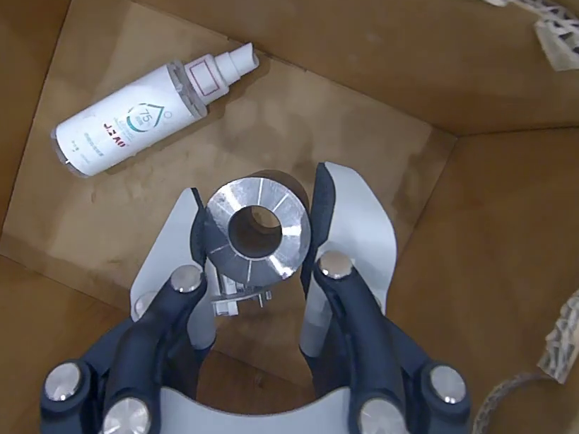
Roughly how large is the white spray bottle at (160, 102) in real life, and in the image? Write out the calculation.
Real size ≈ 13.7 cm
Endpoints: (60, 158), (253, 52)
Apparent size = sqrt((253 - 60)^2 + (158 - 52)^2) = 220 px
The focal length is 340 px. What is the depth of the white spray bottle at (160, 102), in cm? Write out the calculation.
Distance from the camera = focal length * real size / apparent size = 340 * 13.7 / 220 = 21.2 cm
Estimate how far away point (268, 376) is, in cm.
25.4
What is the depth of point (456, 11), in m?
0.095
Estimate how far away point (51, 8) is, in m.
0.220
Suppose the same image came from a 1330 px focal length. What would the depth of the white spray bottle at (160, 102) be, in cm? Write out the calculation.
Distance from the camera = focal length * real size / apparent size = 1330 * 13.7 / 220 = 82.8 cm
